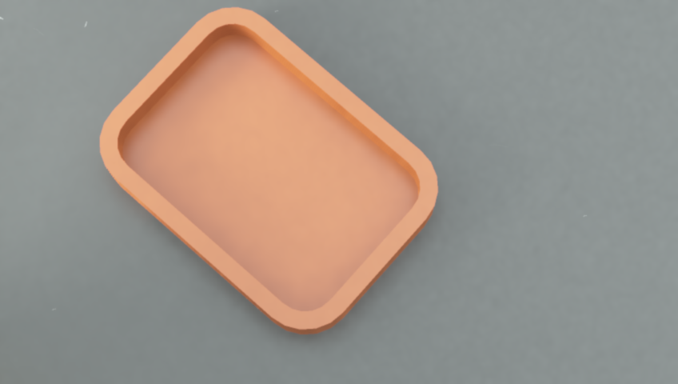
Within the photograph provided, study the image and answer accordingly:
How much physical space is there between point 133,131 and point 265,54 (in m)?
0.063

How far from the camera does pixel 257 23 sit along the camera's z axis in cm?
57.0

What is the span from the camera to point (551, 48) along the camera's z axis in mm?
584

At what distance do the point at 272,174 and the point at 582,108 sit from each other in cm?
13.0

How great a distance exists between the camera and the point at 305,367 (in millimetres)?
556

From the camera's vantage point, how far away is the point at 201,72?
22.82 inches

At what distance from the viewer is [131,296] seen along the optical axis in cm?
56.2

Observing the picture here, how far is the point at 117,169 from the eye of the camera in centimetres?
55.7

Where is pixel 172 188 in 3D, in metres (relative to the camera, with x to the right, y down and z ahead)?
(-0.067, -0.001, 0.569)

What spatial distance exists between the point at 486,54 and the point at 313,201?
9.5 cm

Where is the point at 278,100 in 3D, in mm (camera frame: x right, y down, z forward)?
(-25, -37, 577)

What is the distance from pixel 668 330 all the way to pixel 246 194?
176 mm

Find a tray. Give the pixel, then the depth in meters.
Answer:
(269, 170), 0.570 meters

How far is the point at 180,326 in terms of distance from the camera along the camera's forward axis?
560 mm

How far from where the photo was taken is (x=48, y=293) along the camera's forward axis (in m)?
0.563
